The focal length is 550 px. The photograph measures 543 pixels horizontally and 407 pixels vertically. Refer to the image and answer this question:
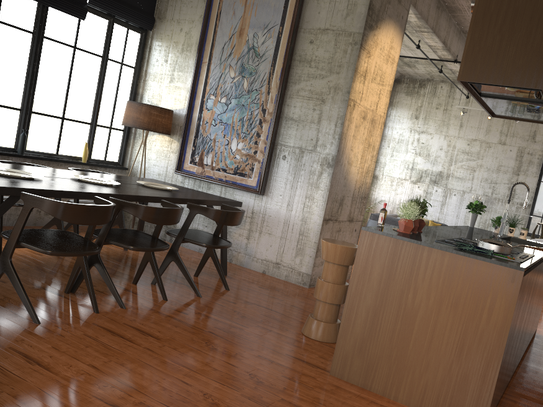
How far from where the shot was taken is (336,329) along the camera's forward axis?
5.39m

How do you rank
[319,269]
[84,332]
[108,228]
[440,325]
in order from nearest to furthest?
1. [440,325]
2. [84,332]
3. [108,228]
4. [319,269]

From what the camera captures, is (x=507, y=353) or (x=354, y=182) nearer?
(x=507, y=353)

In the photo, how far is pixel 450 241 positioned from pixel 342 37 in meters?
3.80

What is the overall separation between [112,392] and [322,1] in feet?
19.6

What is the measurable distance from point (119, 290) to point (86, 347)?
5.27ft

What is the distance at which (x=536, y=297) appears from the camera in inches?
228

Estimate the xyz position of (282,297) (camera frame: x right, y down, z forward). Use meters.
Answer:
(0.14, 1.16, 6.77)

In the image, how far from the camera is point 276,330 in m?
5.41

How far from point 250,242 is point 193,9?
381cm

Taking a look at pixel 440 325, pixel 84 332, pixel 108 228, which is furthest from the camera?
pixel 108 228

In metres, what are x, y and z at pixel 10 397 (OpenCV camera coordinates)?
(-1.50, 1.12, 3.20)

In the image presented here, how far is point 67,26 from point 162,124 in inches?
73.2

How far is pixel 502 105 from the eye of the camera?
15.9 ft

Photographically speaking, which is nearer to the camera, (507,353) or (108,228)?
(507,353)

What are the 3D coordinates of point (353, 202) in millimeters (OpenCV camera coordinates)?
(1238, -14, 8275)

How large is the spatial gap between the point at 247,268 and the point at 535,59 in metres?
5.15

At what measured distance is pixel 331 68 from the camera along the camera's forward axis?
7497 millimetres

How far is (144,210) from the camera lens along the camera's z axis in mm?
5105

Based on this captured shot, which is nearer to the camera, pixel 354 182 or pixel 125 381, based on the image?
pixel 125 381

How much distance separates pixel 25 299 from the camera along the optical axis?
441 cm

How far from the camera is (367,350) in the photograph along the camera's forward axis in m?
4.35

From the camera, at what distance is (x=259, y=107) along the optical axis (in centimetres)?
800
